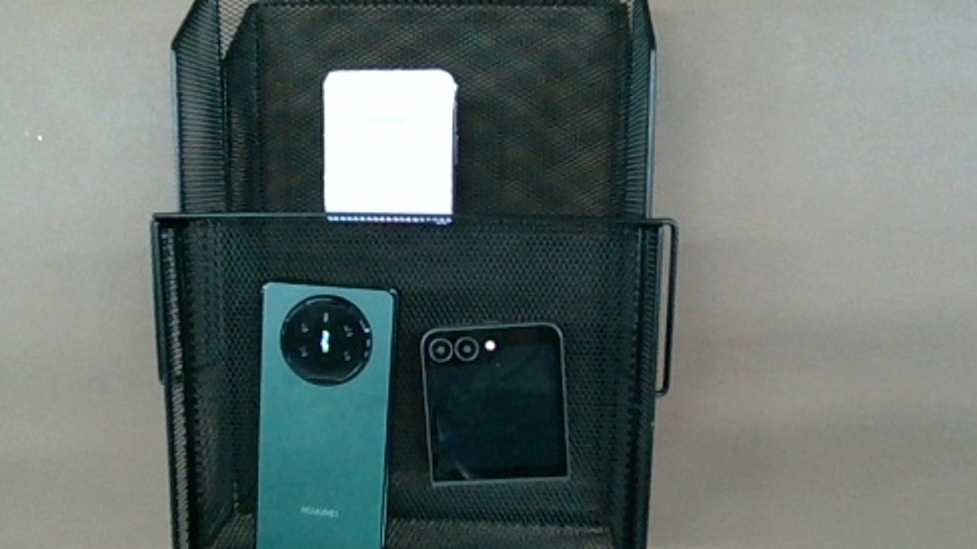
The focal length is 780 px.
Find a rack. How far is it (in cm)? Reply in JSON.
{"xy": [413, 225], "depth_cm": 40.1}
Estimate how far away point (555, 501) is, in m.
0.531
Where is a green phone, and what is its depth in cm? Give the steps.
Location: (323, 425)
Opposite edges: (259, 425), (387, 432)
Size in the image = √((387 - 259)² + (432 - 425)²) = 128 px
Real size ≈ 6.8 cm
Distance from the camera = focal length · real size / size in the image = 780 · 6.8 / 128 = 41.4 cm
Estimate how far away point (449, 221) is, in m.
0.388
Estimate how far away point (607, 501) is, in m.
0.506
